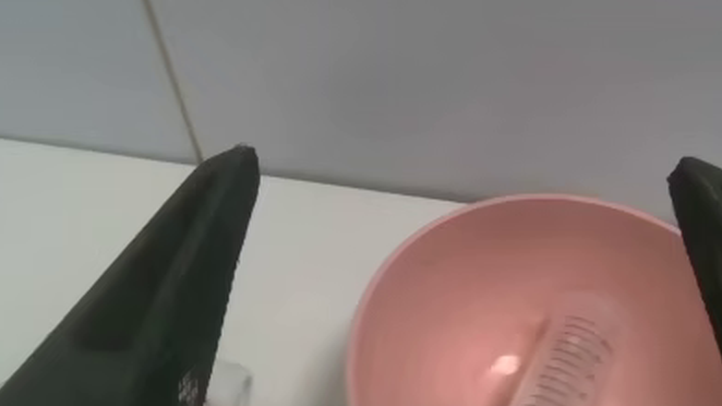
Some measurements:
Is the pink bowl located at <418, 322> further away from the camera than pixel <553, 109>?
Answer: nope
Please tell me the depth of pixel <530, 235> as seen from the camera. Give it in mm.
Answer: 248 millimetres
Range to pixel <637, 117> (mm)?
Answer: 275 millimetres
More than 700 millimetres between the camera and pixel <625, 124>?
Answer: nope
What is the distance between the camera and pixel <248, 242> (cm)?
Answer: 33.2 centimetres
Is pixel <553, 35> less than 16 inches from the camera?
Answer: yep
